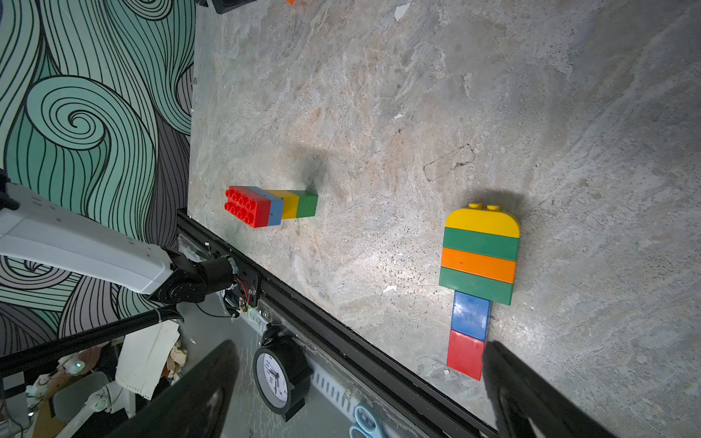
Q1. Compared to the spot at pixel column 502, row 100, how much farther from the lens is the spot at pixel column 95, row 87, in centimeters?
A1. 28.3

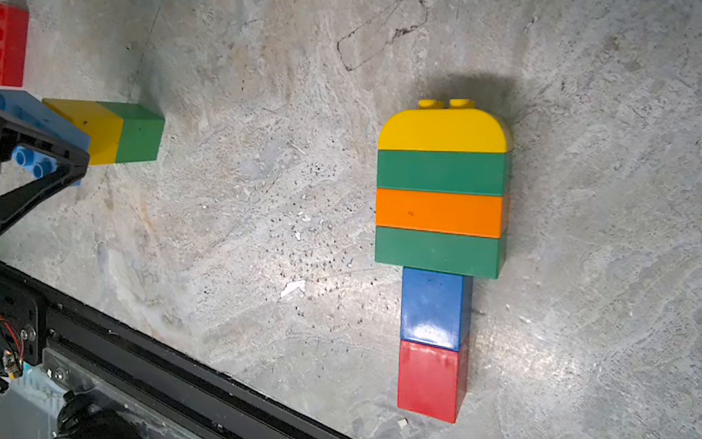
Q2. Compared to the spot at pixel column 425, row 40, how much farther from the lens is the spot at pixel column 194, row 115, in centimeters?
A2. 6.8

